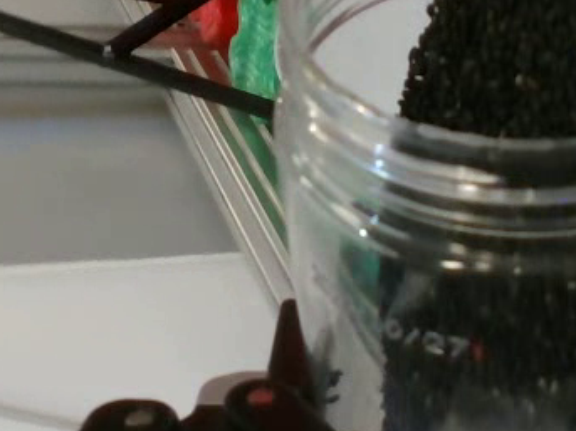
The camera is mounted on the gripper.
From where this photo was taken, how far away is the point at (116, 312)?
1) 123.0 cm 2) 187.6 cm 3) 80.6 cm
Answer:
3)
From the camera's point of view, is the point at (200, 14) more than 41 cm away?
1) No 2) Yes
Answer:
2)
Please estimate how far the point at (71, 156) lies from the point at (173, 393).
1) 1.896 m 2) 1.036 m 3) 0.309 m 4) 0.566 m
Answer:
3)
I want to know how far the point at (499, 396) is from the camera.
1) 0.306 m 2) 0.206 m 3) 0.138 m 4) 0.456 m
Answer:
3)
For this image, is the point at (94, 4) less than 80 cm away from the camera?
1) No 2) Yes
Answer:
1)
